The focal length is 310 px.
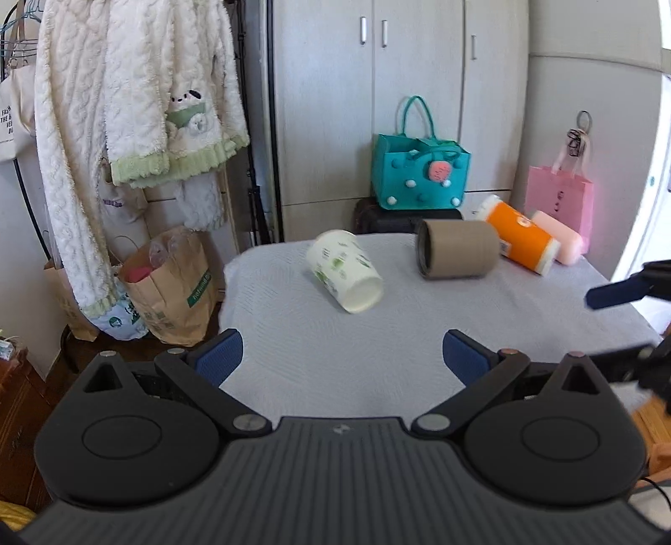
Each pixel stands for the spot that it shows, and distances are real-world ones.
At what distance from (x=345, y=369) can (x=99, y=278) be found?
69.6 cm

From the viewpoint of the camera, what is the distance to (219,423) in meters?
0.058

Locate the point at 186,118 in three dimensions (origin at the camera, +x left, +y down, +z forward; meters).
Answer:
(0.318, -0.294, 0.552)

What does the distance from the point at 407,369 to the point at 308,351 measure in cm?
9.7

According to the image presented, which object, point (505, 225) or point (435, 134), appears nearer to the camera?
point (505, 225)

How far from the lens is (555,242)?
377 millimetres

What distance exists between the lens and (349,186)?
106.7 centimetres

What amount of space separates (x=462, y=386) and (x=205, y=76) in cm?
74.7

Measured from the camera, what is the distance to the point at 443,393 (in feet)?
0.829

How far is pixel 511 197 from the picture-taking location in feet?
4.133

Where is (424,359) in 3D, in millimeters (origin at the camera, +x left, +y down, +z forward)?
(-84, 99, 287)

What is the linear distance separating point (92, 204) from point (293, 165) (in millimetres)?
632

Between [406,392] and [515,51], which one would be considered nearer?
[406,392]

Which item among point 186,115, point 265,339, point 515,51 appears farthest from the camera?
point 515,51

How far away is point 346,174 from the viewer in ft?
3.414

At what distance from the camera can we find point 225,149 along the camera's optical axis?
671mm

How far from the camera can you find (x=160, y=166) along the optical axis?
0.476 m
